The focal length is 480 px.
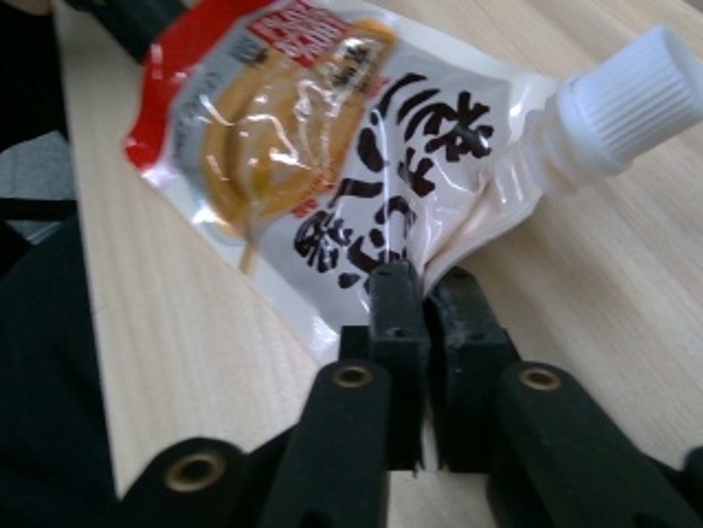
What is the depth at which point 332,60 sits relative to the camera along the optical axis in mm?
144

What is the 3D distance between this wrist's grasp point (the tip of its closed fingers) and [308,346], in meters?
0.032

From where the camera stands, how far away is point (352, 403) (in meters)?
0.064

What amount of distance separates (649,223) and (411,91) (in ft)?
0.212

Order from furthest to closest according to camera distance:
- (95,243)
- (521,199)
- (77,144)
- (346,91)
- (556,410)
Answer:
(77,144) → (95,243) → (346,91) → (521,199) → (556,410)

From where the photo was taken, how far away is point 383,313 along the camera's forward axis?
81 mm

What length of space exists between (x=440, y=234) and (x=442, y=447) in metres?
0.039

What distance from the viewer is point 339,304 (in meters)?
0.102

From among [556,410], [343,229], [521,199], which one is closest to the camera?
[556,410]

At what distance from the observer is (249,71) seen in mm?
150

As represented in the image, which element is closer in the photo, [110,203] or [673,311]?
[673,311]

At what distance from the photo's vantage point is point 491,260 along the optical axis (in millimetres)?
119

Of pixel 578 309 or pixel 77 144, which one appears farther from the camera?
pixel 77 144

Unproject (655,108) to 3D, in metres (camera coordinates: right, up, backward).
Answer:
(0.046, 0.023, -0.069)

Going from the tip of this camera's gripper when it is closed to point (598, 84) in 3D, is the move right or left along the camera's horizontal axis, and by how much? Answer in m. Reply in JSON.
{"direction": "right", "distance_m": 0.027}

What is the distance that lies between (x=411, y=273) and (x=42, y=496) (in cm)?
18.4

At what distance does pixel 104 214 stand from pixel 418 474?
147 millimetres

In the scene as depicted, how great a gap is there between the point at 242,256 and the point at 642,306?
0.106 m

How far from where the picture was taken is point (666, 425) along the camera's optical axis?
0.092 metres

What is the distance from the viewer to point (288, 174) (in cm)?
13.8

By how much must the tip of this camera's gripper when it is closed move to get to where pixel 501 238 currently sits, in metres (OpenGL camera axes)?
(0.025, 0.013, -0.010)

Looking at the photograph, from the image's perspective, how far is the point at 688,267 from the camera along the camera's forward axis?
10.3 cm

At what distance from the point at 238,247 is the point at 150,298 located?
0.036m

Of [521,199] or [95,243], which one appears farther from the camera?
[95,243]

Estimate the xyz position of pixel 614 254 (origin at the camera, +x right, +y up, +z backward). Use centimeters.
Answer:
(6.2, 0.2, -11.0)

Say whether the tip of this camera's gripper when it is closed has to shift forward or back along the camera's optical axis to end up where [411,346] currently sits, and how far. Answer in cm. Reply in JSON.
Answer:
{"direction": "back", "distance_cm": 3.9}

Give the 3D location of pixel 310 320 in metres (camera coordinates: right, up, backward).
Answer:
(-0.009, -0.013, -0.113)
